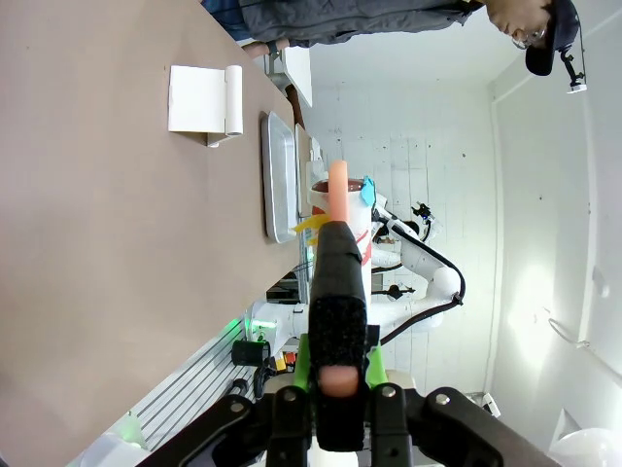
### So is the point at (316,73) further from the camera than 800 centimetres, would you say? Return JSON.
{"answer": false}

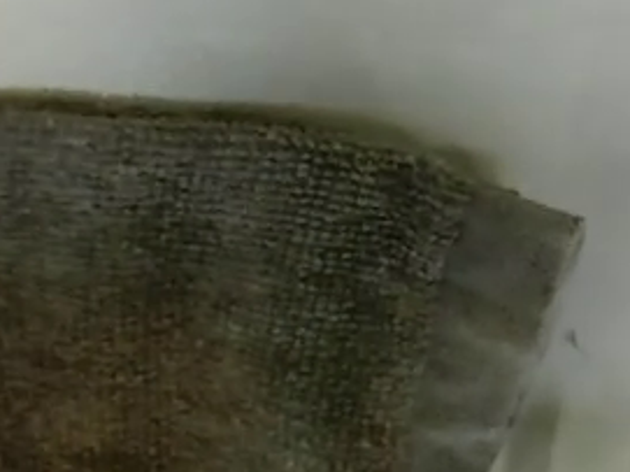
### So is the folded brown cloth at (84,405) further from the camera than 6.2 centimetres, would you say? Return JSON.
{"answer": true}

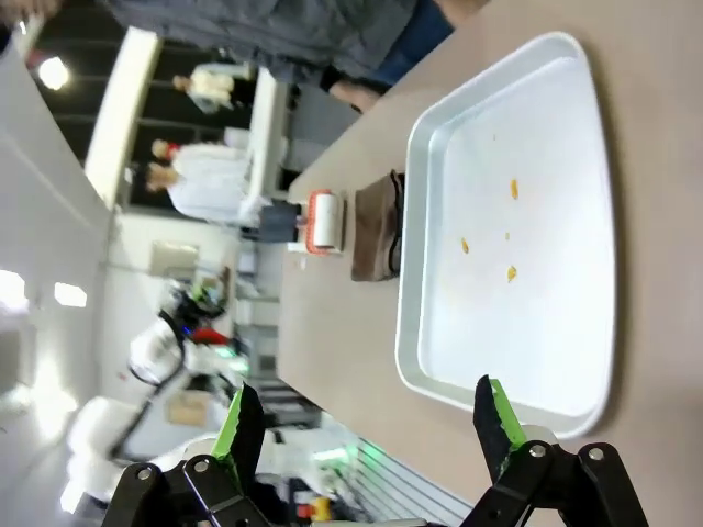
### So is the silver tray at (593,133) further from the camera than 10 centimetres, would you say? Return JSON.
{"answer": true}

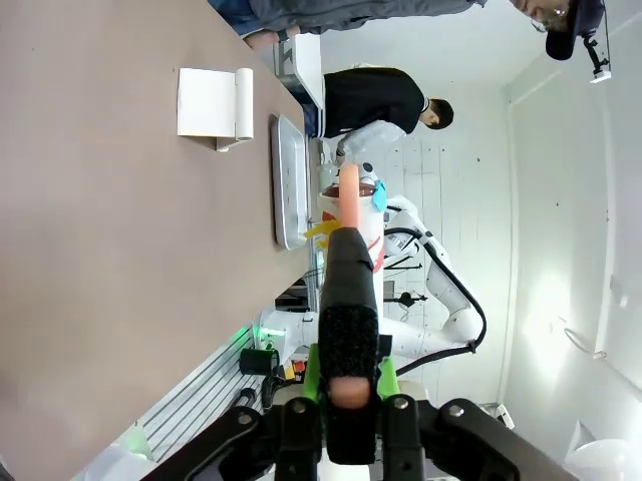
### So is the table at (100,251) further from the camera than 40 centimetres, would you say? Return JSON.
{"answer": false}

